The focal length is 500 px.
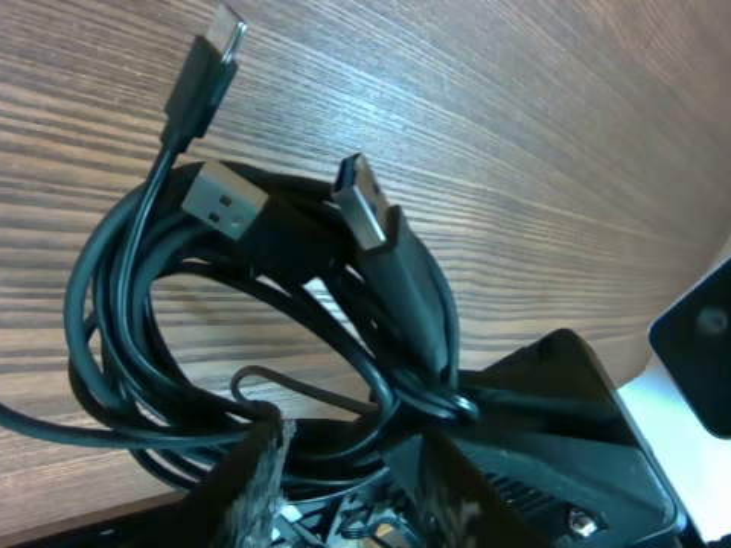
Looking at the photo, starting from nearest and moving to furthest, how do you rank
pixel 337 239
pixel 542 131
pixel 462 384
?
pixel 337 239
pixel 462 384
pixel 542 131

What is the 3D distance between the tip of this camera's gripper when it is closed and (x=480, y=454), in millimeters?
42

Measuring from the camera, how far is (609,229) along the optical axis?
473 millimetres

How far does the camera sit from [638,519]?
0.132 metres

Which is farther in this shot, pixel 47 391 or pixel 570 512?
pixel 47 391

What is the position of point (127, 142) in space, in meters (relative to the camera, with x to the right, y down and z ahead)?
(-0.092, -0.051, 0.188)

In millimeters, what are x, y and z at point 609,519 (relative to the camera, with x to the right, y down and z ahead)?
(66, 66, 133)

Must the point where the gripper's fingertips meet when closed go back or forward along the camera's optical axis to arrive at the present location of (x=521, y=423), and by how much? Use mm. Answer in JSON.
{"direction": "forward", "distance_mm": 40}

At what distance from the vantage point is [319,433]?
13.0cm

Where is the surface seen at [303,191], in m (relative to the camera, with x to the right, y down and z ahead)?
(-0.012, -0.016, 0.098)

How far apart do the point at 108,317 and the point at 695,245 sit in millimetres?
728

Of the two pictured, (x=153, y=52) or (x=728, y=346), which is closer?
(x=728, y=346)

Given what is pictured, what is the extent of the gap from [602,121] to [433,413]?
13.44 inches

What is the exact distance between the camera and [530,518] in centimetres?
14.1

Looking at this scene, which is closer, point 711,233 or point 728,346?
point 728,346

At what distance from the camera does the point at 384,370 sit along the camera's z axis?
11.0 cm

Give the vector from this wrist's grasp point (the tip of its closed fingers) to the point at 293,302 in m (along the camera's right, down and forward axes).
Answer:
(-0.012, -0.028, 0.011)

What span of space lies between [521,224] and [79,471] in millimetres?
326

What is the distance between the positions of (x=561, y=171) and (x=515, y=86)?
101 mm

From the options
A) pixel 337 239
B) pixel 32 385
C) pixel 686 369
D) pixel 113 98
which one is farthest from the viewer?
pixel 32 385

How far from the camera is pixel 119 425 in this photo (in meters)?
0.112

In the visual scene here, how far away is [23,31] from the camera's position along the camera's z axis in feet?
0.506

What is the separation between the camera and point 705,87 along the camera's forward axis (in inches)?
17.70

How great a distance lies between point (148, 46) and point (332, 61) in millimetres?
80

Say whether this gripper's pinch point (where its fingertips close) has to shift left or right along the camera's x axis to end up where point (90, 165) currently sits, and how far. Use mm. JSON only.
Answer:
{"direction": "left", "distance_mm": 101}

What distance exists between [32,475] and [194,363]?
9.0cm

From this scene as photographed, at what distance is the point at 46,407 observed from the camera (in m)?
0.220
